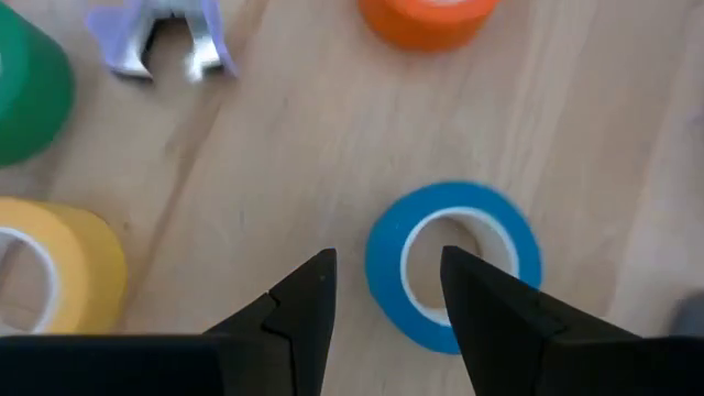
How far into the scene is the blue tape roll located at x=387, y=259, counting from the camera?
I'd estimate 124 millimetres.
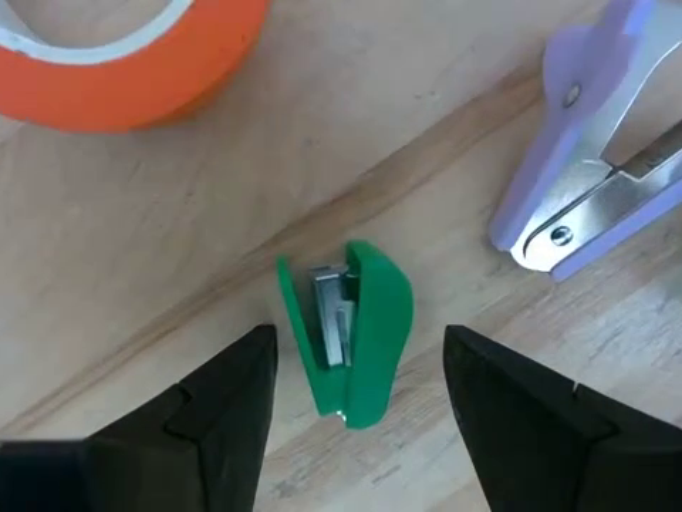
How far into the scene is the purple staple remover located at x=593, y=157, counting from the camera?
I'd estimate 87 millimetres.
